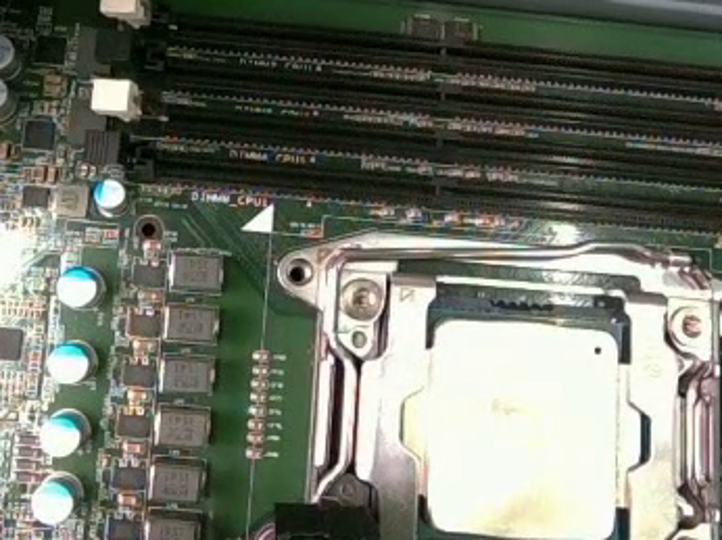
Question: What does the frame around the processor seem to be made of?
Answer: The frame seems to be made of shiny metal.

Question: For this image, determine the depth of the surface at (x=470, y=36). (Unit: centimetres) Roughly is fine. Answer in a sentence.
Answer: Its depth is about 18 cm.

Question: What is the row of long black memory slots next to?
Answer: The memory slots are next to the metal-framed processor socket.

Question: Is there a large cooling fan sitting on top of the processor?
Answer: No, there is no fan on top of the processor.

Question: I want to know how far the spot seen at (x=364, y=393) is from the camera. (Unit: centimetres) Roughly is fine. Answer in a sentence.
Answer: The depth is 17 cm.

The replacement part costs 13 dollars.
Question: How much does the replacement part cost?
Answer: 13 dollars

